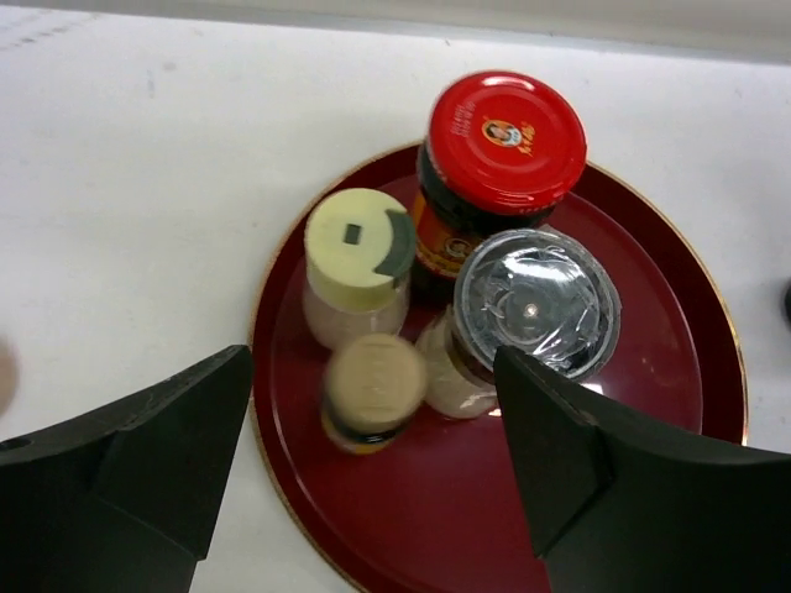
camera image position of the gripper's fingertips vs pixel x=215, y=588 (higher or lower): higher
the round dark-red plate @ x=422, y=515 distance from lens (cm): 27.2
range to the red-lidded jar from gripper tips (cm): 10.3
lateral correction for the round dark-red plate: right
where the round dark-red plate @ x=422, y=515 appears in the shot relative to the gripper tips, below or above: below
